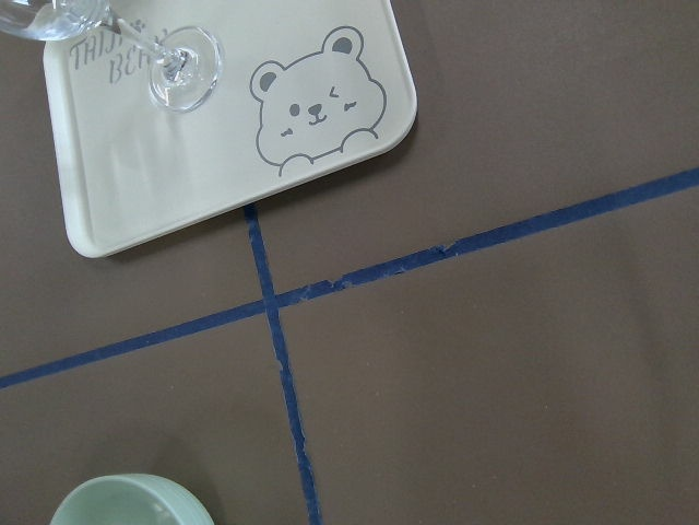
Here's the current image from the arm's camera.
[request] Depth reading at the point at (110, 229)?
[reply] roughly 16.6 inches
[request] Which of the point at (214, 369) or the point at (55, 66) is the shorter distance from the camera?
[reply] the point at (214, 369)
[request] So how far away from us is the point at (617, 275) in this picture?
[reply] roughly 11.4 inches
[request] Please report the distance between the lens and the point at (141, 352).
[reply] roughly 15.8 inches
